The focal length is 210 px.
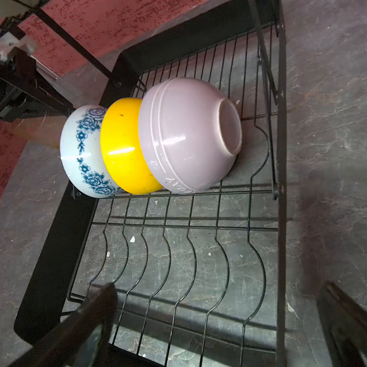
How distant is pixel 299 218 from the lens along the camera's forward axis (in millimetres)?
195

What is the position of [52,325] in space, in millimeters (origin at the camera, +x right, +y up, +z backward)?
(-160, -166, -290)

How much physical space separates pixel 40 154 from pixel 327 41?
664 mm

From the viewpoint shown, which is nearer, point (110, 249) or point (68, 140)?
point (68, 140)

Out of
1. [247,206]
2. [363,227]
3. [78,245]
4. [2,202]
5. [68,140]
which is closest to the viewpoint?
[363,227]

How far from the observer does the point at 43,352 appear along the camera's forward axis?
70 millimetres

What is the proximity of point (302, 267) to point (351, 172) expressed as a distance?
100mm

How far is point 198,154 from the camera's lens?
0.584 ft

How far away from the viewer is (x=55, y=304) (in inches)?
11.66

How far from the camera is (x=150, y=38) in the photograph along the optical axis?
34.8 centimetres

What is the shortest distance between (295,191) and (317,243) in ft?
0.172

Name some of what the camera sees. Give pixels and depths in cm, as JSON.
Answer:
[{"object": "pale pink bowl", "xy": [185, 136], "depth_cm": 17.4}, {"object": "blue-white bowl", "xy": [84, 152], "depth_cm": 25.0}, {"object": "yellow bowl", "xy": [121, 149], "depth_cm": 21.8}]

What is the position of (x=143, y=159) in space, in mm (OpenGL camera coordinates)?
(-39, 23, -219)

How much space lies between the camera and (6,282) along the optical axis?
1.498ft

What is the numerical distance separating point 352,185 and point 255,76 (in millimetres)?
195

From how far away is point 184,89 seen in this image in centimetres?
18.1

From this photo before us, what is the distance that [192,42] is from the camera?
1.097 ft

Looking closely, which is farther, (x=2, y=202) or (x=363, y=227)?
(x=2, y=202)
